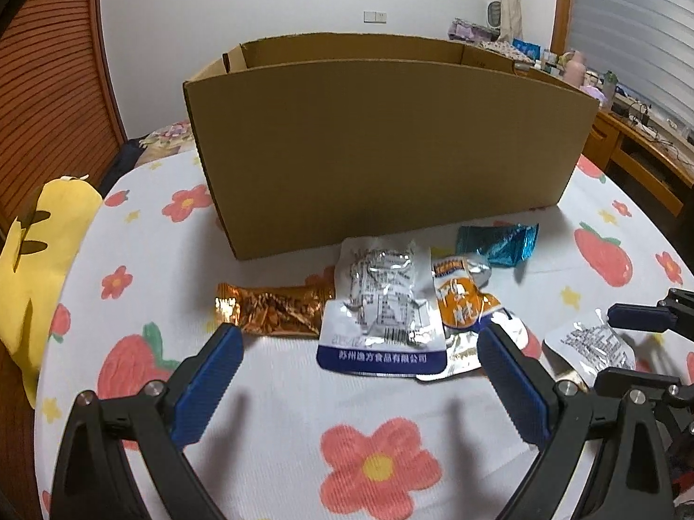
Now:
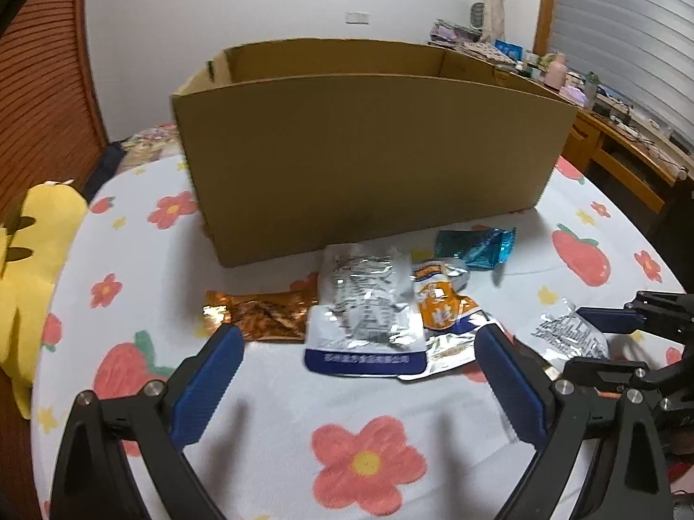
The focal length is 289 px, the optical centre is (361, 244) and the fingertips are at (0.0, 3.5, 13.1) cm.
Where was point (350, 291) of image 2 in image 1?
[368, 286]
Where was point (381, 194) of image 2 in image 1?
[400, 185]
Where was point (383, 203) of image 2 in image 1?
[403, 195]
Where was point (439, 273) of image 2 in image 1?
[461, 269]
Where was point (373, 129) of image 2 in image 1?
[392, 116]
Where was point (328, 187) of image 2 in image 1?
[346, 177]
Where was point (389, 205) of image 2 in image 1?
[409, 197]
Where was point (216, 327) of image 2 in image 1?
[221, 322]
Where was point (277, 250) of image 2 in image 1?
[293, 243]
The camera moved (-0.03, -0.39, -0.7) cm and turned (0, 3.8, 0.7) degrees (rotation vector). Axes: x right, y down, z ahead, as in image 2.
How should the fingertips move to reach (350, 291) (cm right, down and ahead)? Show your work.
Match in image 1: (368, 286)
Lens distortion: small
Corrected for the turn = (368, 286) rotated by (0, -3.8, -0.7) degrees = (349, 286)
Parallax in y = 286 - 291 = -5 px, too small to triangulate
Depth ≈ 16.0 cm
Right of the camera = (x - centre x) × depth / focal length = (350 - 361) × 16.0 / 289 = -0.6 cm
Down from the camera = (y - centre y) × depth / focal length = (291 - 244) × 16.0 / 289 = 2.6 cm
From the fingertips = (right, down, depth) - fingertips = (-0.6, 2.6, 16.0) - (0.0, 3.5, 13.1) = (-0.6, -0.9, 2.9) cm
Between the fingers? no
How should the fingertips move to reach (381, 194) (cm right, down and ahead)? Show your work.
Match in image 1: (400, 185)
Lens distortion: small
Corrected for the turn = (400, 185) rotated by (0, -3.8, -0.7) degrees = (380, 185)
Parallax in y = 185 - 194 = -9 px, too small to triangulate
Depth ≈ 18.4 cm
Right of the camera = (x - centre x) × depth / focal length = (381 - 361) × 18.4 / 289 = 1.3 cm
Down from the camera = (y - centre y) × depth / focal length = (194 - 244) × 18.4 / 289 = -3.2 cm
From the fingertips = (right, down, depth) - fingertips = (1.3, -3.2, 18.4) - (0.0, 3.5, 13.1) = (1.3, -6.7, 5.3) cm
Between the fingers? no
